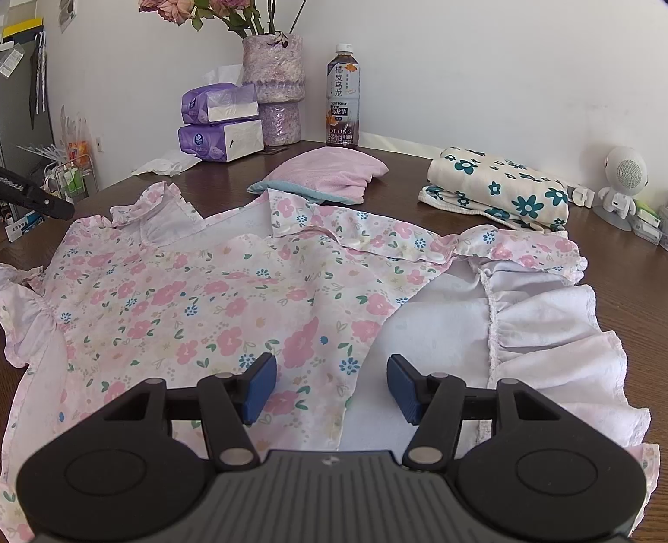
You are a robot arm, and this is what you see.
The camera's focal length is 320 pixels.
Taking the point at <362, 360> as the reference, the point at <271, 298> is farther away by 0.050 metres.
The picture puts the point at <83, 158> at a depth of 1.300 metres.
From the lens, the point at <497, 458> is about 0.049 metres away.
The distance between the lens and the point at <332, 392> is 0.142 metres.
